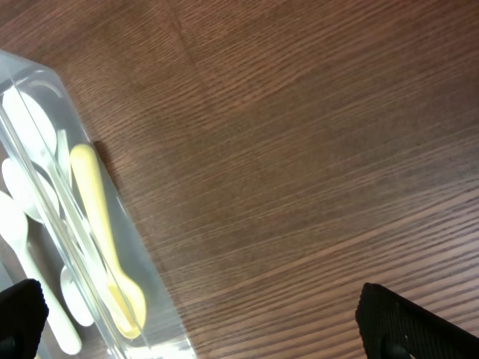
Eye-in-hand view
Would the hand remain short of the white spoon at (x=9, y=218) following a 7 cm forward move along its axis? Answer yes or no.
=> Yes.
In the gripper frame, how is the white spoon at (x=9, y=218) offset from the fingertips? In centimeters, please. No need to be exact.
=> Left: 16 cm, then down: 7 cm, then forward: 15 cm.
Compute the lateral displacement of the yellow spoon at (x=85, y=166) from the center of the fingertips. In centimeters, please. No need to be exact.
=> Left: 9 cm.
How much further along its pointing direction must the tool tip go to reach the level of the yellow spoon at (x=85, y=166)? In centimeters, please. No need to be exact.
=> About 16 cm.
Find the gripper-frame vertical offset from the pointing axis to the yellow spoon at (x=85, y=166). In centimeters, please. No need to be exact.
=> Down: 2 cm.
